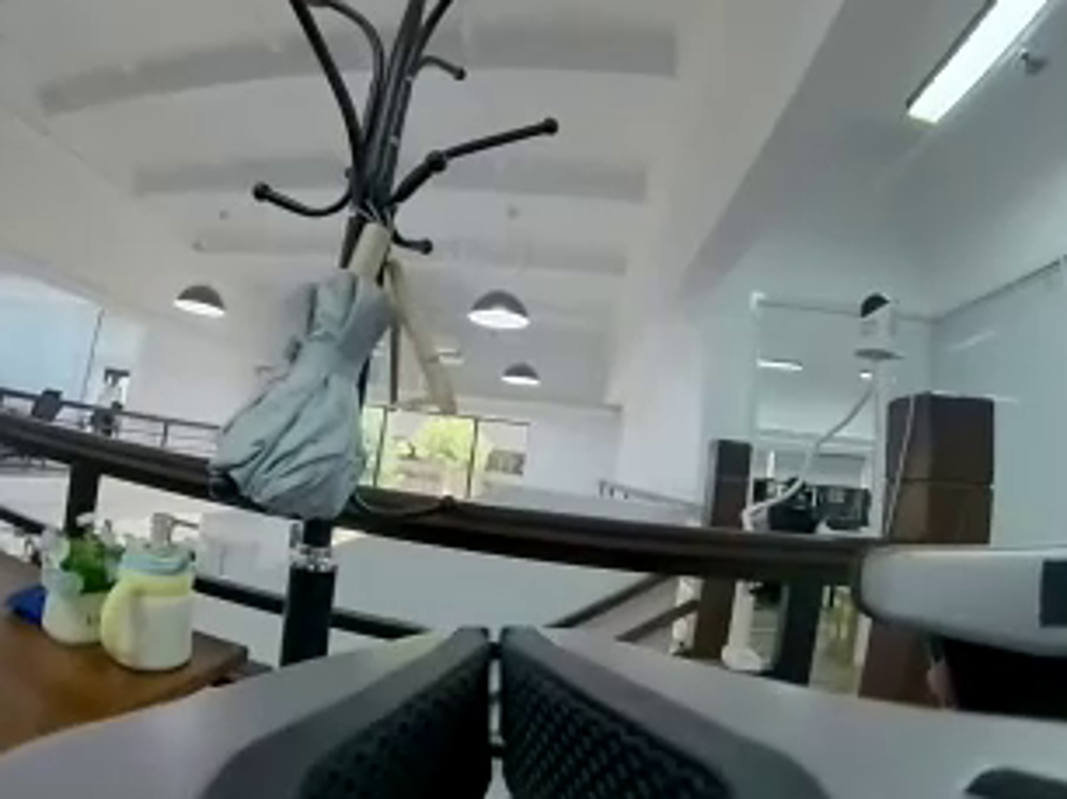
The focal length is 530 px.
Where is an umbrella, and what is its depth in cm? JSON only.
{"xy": [308, 402], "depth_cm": 42.3}
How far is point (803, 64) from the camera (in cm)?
115.9
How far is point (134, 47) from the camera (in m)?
2.92
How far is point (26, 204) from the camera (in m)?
3.66
